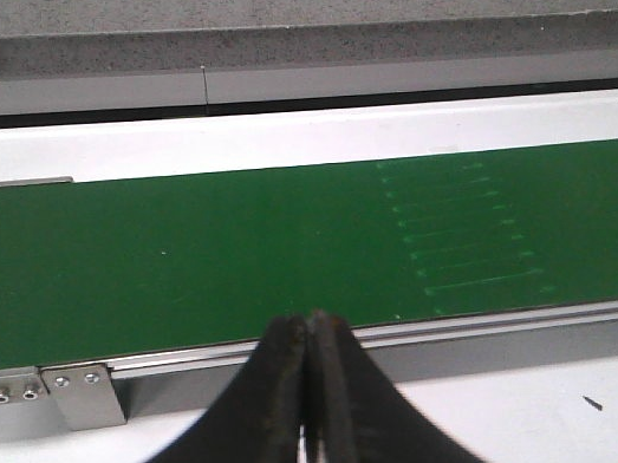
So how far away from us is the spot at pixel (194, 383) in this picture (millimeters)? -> ~385 millimeters
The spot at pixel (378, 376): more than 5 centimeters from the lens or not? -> yes
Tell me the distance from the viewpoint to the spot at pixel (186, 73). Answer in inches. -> ~22 inches
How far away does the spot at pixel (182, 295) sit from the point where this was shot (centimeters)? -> ~35 centimeters
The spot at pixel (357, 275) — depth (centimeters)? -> ~36 centimeters
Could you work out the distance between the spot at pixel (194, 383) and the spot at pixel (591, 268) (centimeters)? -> ~27 centimeters
